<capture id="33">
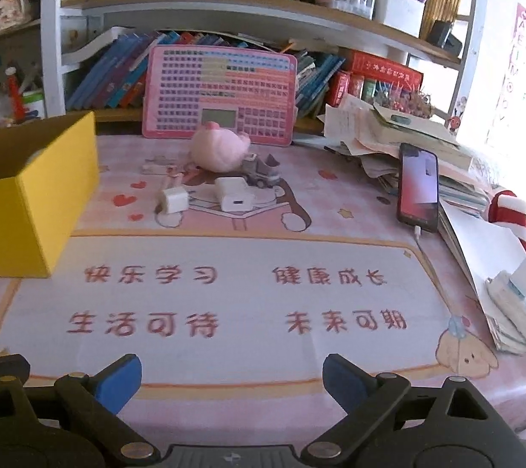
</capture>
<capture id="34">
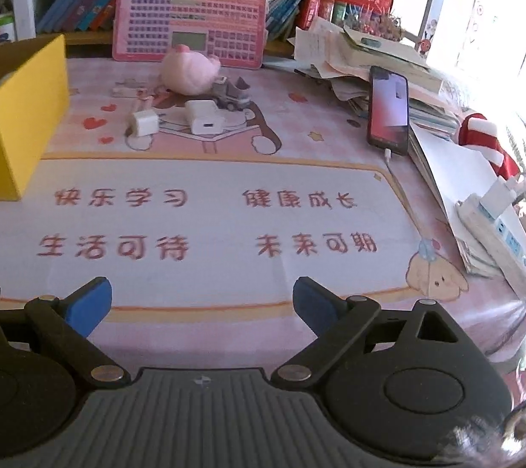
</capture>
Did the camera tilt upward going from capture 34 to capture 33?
yes
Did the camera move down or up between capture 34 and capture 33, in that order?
up
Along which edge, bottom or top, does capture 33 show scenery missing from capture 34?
top
